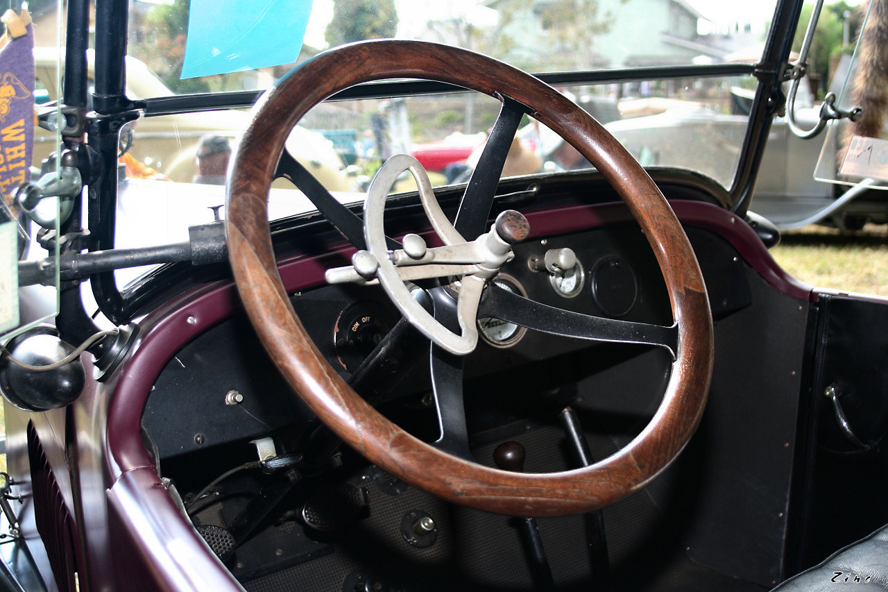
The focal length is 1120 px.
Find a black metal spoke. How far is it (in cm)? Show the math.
Pixel: (571, 321)
Edges: (481, 303), (677, 342)
Apparent span = √((677 − 481)² + (342 − 303)²) = 200 px
True span ≈ 17.5 cm
Distance = focal length × true span ÷ apparent span = 1120 × 17.5 ÷ 200 = 98.0 cm
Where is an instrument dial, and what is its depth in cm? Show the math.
Pixel: (498, 325)
Edges: (497, 347), (510, 275)
Apparent span = √((510 − 497)² + (347 − 275)²) = 73 px
True span ≈ 8.1 cm
Distance = focal length × true span ÷ apparent span = 1120 × 8.1 ÷ 73 = 124.3 cm
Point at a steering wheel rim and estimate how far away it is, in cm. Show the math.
Pixel: (354, 406)
Edges: (261, 100), (662, 467)
Apparent span = √((662 − 261)² + (467 − 100)²) = 544 px
True span ≈ 42.7 cm
Distance = focal length × true span ÷ apparent span = 1120 × 42.7 ÷ 544 = 87.9 cm
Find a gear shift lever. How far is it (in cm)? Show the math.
Pixel: (529, 525)
Edges: (506, 442), (547, 589)
Apparent span = √((547 − 506)² + (589 − 442)²) = 153 px
True span ≈ 19.1 cm
Distance = focal length × true span ÷ apparent span = 1120 × 19.1 ÷ 153 = 139.8 cm
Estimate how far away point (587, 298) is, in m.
1.307
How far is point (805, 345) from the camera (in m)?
1.409
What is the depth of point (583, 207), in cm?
129.2
